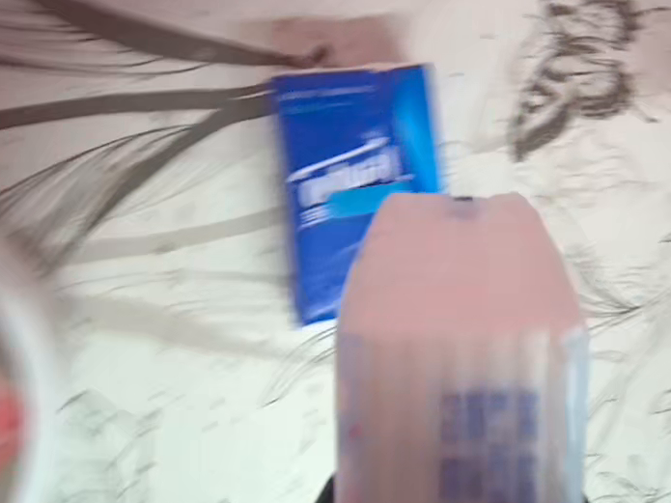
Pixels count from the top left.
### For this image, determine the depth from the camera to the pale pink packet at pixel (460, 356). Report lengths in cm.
Depth: 6.6 centimetres.

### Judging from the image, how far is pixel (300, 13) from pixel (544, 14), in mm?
Looks like 91 millimetres.

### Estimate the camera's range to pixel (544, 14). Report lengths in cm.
Close to 22.9 centimetres.

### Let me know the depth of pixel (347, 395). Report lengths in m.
0.070 metres.

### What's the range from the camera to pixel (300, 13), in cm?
Approximately 21.8 centimetres.

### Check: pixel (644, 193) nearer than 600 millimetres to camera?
yes

